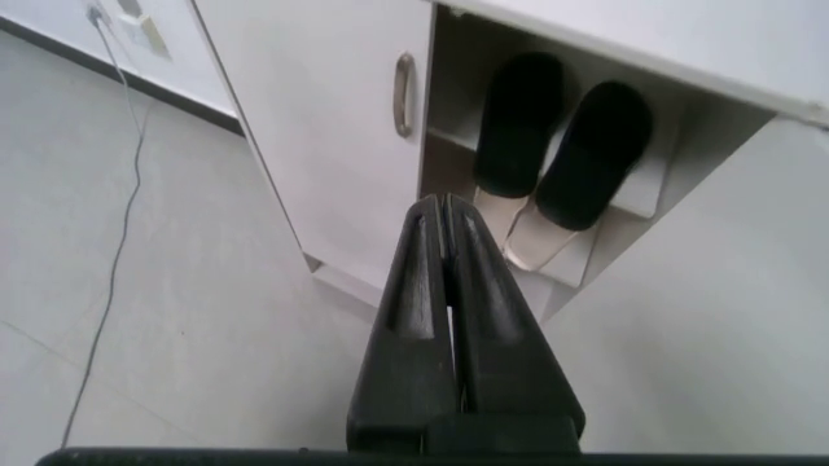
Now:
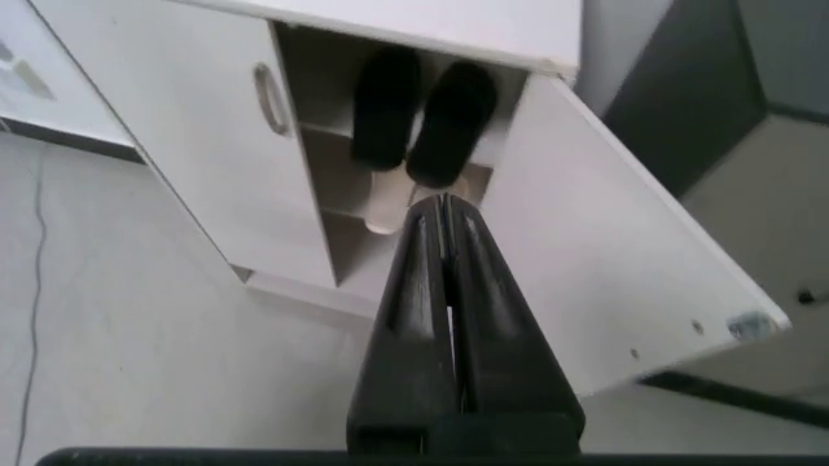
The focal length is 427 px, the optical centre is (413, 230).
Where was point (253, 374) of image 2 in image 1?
[305, 369]
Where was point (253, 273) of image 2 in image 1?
[322, 265]
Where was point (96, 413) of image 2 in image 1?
[152, 372]
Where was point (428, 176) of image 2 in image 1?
[559, 213]
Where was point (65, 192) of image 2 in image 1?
[163, 149]
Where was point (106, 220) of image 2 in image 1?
[194, 184]
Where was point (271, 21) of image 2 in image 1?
[436, 5]
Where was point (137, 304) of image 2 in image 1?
[208, 273]
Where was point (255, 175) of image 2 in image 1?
[360, 174]
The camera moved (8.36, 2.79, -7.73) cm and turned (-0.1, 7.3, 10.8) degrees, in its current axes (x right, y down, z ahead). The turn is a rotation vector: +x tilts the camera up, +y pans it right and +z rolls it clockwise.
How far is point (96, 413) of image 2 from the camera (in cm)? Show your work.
In image 1: (152, 372)
Lens distortion: small
Corrected for the turn = (152, 372) rotated by (0.1, -7.3, -10.8) degrees = (107, 440)
Parallax in y = 440 - 413 = 27 px
Pixels from centre = 440 - 230 = 210 px
Depth = (focal length * move down - pixels from centre * move ahead) / parallax = (427 * 2.79 - 210 * (-7.73)) / 27 = (1191.33 - (-1623.3)) / 27 = 2814.63 / 27 = 104.2 cm
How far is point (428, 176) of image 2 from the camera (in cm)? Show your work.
In image 1: (559, 213)
Lens distortion: small
Corrected for the turn = (559, 213) rotated by (0.1, -7.3, -10.8) degrees = (495, 192)
Parallax in x = 495 - 428 = 67 px
Pixels from centre = 495 - 413 = 82 px
Depth = (focal length * move right - pixels from centre * move ahead) / parallax = (427 * 8.36 - 82 * (-7.73)) / 67 = (3569.72 - (-633.86)) / 67 = 4203.58 / 67 = 62.7 cm
